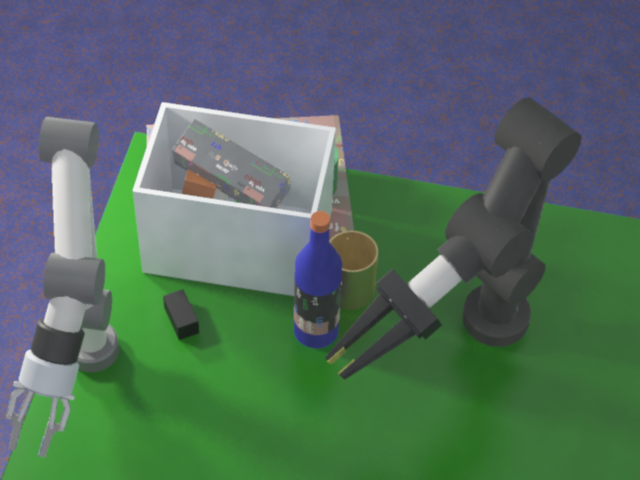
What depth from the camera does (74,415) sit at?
7.854 feet

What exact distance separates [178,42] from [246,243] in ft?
6.141

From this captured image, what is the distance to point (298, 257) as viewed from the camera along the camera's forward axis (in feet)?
7.719

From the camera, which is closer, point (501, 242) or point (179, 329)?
point (501, 242)

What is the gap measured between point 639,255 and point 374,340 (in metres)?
0.511

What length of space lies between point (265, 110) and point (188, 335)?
165.6cm

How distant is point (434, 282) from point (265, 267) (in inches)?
16.98

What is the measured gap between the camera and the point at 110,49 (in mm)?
4193

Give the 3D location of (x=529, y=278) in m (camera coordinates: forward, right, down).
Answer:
(2.379, 0.337, 0.062)

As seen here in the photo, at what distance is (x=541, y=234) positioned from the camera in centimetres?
264.8

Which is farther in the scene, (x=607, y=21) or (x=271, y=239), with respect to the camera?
(x=607, y=21)

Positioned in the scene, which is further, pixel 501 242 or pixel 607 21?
pixel 607 21

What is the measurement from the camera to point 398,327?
215.7 cm

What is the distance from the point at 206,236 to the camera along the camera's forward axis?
245.9 cm

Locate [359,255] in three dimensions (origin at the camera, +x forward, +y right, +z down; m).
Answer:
(2.549, 0.068, 0.027)

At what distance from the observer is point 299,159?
100.85 inches

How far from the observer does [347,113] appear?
4.061 metres

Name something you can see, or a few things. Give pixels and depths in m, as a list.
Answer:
- mug (356,258): 2.559 m
- bottle (317,287): 2.349 m
